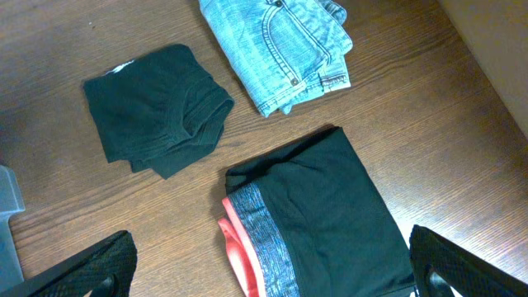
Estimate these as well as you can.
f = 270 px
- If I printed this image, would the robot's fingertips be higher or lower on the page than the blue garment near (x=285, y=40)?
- Lower
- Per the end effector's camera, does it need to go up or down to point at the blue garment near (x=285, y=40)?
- Up
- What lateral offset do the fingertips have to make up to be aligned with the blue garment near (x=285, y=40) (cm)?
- 2.9 centimetres right
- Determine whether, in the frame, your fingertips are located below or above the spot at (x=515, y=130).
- Below
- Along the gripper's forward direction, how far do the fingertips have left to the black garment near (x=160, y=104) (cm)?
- Approx. 25.7 centimetres
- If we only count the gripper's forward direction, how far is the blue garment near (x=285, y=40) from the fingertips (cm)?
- Approx. 30.6 centimetres
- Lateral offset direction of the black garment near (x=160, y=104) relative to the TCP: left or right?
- Left
